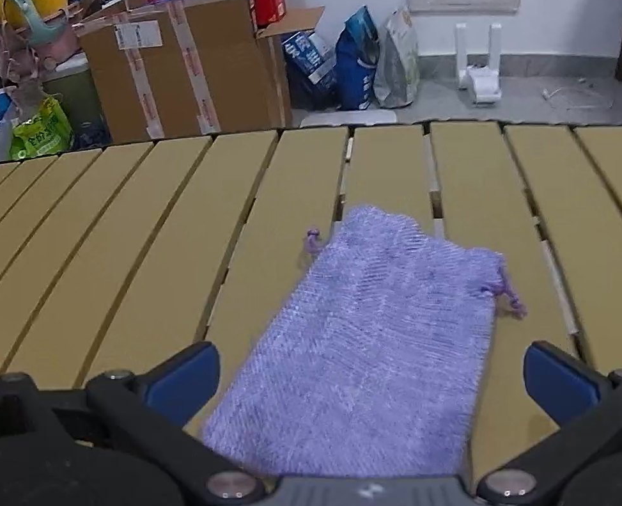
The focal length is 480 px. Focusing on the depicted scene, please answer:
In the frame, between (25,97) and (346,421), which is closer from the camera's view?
(346,421)

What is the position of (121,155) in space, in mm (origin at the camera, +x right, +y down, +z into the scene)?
(-176, -86, 410)

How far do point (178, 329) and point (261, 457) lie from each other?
0.09 meters

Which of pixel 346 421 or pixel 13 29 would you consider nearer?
pixel 346 421

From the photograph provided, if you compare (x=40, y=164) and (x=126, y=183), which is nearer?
(x=126, y=183)

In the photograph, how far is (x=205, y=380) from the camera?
0.13 m

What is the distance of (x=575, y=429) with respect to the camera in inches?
2.69

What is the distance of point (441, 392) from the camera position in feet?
0.58

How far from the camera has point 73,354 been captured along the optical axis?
0.23 m

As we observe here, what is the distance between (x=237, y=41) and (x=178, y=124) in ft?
1.04

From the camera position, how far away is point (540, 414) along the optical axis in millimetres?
169

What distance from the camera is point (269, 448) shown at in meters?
0.17

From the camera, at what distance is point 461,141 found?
0.34 m

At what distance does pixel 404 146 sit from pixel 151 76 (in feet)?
3.58

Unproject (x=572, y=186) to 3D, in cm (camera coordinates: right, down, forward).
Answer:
(17.1, -4.3, 27.8)

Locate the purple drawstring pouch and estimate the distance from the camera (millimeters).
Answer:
(377,353), 191 millimeters

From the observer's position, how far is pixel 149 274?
275 mm

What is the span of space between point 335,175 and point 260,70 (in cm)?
97.4
